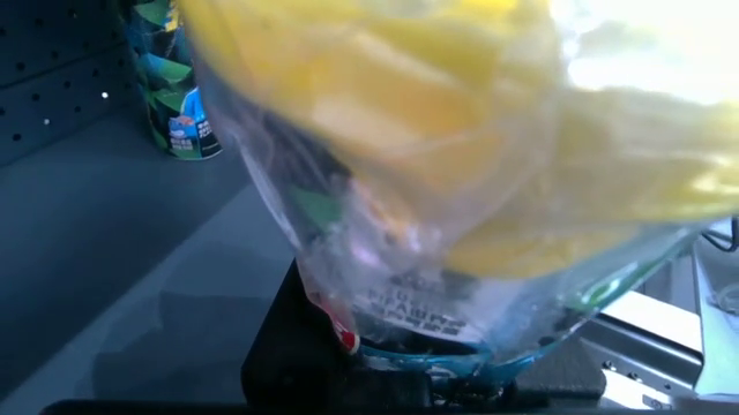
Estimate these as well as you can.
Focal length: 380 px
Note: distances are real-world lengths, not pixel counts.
Q1. How distant is pixel [49, 283] from pixel [168, 300]? A rough figure will do.
A1. 7 cm

Q2. From where this photo was taken, how far away is pixel [98, 316]? A rough figure will do.
A2. 24 cm

Q3. What is the true 3D distance from pixel [133, 274] to pixel [170, 137]? A rough figure will do.
A3. 12 cm

Q4. Please determine whether pixel [56, 361] is closer to the camera than pixel [133, 274]. Reply YES or NO.
A4. YES

Q5. What distance is pixel [270, 268] from the camera at? A rough figure will do.
A5. 29 cm

